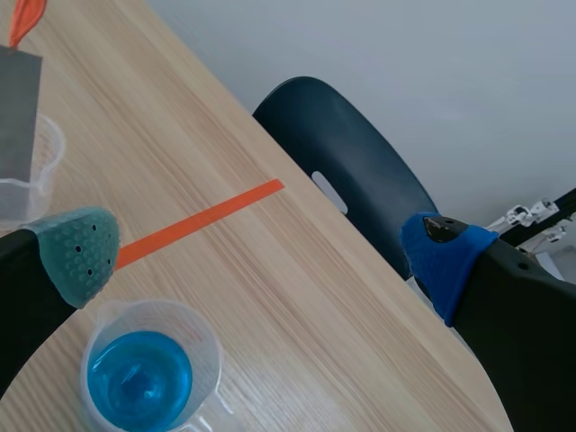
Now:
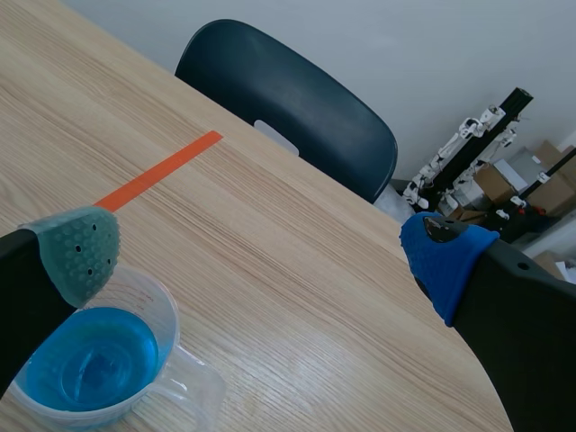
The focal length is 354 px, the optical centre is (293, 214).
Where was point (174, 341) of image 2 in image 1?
[214, 387]
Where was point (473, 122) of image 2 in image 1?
[523, 211]
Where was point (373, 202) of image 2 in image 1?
[407, 279]
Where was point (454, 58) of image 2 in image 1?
[517, 145]
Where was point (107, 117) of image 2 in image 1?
[191, 149]
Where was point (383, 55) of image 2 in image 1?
[447, 128]
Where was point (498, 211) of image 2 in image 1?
hidden
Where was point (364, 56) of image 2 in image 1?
[428, 125]
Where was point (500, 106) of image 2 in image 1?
[555, 202]
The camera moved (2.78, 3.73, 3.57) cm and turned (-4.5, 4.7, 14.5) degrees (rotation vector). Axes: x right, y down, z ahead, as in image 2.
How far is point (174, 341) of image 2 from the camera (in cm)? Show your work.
Match in image 1: (214, 387)
Lens distortion: small
Corrected for the turn = (214, 387) rotated by (4.5, -4.7, -14.5) degrees = (229, 374)
Shift in x = 229 - 174 = 55 px
Pixels from centre = 229 - 293 = -64 px
Depth = (focal length * move right - pixels from centre * move ahead) / shift = (354 * 2.78 - (-64) * 3.57) / 55 = (984.12 - (-228.48)) / 55 = 1212.6 / 55 = 22.0 cm
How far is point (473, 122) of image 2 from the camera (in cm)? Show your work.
Match in image 1: (523, 211)
Lens distortion: small
Corrected for the turn = (523, 211) rotated by (4.5, -4.7, -14.5) degrees = (475, 132)
Shift in y = 132 - 122 = 10 px
Pixels from centre = 132 - 214 = -82 px
Depth = (focal length * move down - pixels from centre * move ahead) / shift = (354 * 3.73 - (-82) * 3.57) / 10 = (1320.42 - (-292.74)) / 10 = 1613.16 / 10 = 161.3 cm
